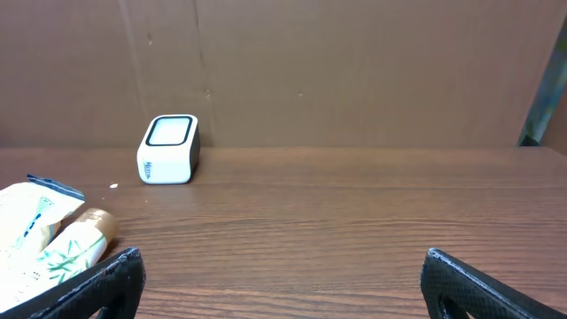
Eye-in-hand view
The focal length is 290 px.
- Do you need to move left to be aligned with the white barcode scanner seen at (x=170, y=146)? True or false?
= True
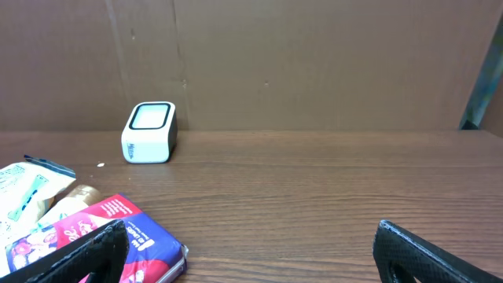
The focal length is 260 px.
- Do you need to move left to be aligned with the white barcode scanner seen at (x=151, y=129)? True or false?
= True
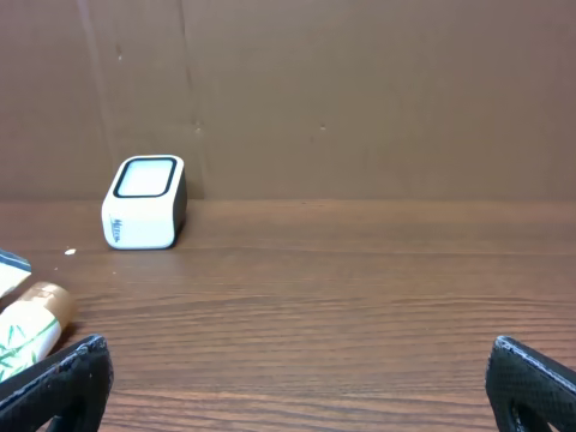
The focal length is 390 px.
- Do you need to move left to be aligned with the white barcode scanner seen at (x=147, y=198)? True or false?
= True
